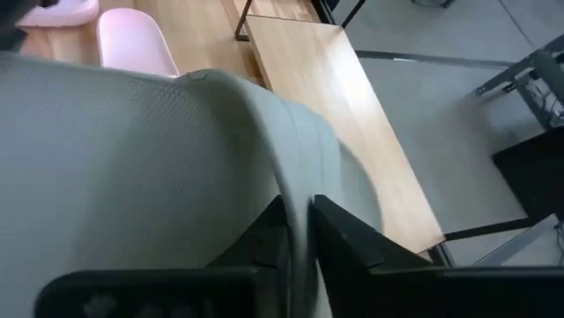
Does the point at 518,200 fall at a range of less than 950 mm from the camera? Return a boolean.
Answer: false
300 mm: is the point at 433,221 farther than that from the camera? Return a boolean.
Answer: true
What depth does the camera see the point at 196,59 at in mm?
Answer: 412 mm
Please report the distance between the lens and the point at 346,49. Use mm.
Answer: 498 mm
Hey, which is nearer the camera, the point at 488,13 or the point at 371,143?
Answer: the point at 371,143
is the camera less than 70 mm away from the point at 107,256
Return a boolean.
Answer: false
